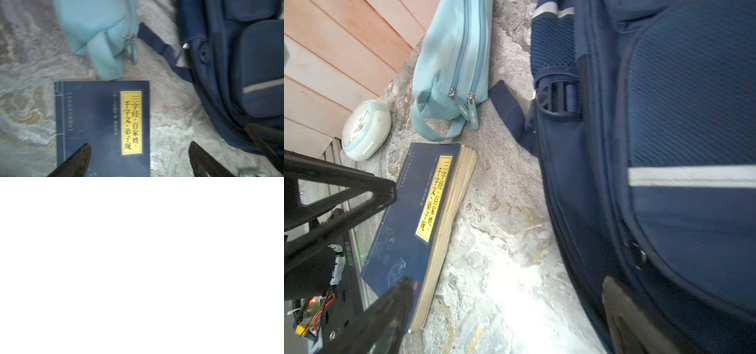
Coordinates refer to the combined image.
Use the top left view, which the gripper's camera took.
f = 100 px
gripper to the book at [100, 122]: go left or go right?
left
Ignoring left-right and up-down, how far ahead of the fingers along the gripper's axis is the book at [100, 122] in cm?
5 cm
